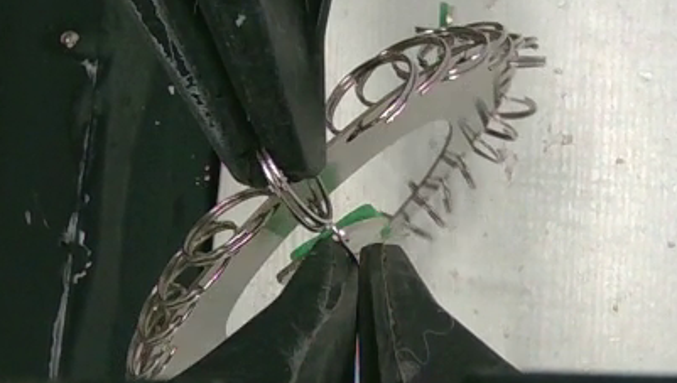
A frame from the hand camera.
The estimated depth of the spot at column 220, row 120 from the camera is 12.6 cm.
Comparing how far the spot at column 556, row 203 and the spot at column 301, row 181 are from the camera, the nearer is the spot at column 301, row 181.
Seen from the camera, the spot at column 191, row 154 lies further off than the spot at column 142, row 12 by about 22.1 cm.
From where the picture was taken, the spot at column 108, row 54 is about 35.1 cm away.
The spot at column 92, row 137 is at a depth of 34.8 cm.
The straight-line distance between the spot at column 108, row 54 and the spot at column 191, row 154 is 6.5 cm.
